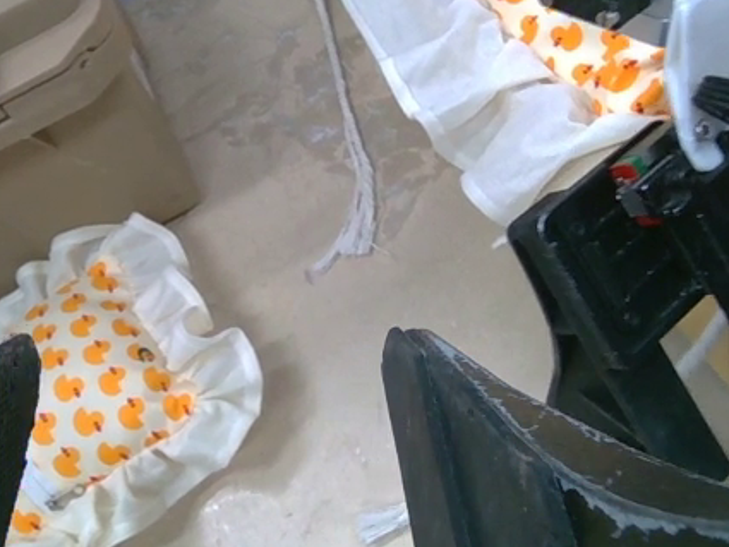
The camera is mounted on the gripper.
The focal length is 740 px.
Right or left: which way would the white ruffle need to move to be horizontally centred in the frame? Answer in JSON.
=> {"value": "right"}
The pillow at (148, 407) stays still: does the gripper need to go right to line up with it? Answer in JSON.
=> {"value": false}
Answer down or up: on screen, which way is the pillow at (148, 407) from the white ruffle? Answer in JSON.
=> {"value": "up"}
